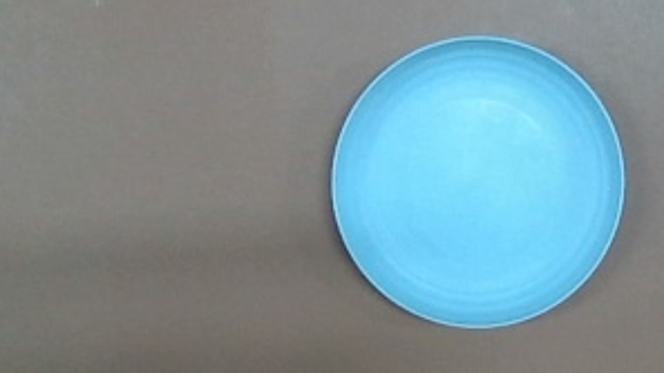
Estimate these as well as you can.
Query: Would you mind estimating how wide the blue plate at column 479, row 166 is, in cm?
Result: about 20.0 cm
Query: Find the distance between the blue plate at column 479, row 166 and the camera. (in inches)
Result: about 23.9 in
